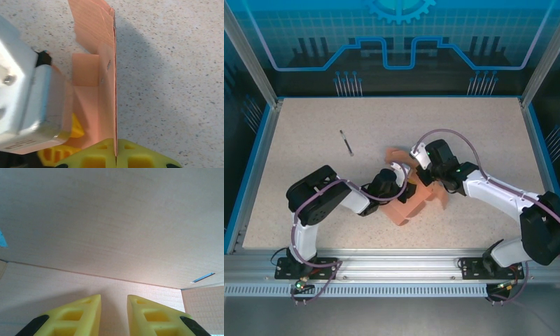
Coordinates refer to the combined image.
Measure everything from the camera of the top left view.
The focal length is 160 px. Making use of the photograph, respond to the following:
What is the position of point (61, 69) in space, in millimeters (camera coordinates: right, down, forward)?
(-71, -20, 223)

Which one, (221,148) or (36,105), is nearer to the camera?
(36,105)

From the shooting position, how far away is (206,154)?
0.700 ft

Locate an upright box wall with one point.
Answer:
[106,71]

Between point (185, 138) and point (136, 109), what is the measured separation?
8.0 centimetres

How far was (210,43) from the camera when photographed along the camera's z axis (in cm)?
27.8

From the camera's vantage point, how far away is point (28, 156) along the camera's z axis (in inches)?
4.62

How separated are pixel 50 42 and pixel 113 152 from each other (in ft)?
0.686

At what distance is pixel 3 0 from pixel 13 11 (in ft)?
0.081

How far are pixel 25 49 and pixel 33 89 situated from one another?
0.089ft

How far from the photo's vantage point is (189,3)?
0.992ft

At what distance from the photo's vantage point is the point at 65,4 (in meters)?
0.260

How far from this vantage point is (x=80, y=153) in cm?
7.2

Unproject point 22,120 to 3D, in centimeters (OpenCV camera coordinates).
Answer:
(-4.0, 1.7, 7.0)

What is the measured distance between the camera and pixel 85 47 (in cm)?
23.6

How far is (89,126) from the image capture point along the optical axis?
0.661ft

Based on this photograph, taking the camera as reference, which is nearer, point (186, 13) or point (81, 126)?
point (81, 126)

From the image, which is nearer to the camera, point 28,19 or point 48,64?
point 48,64
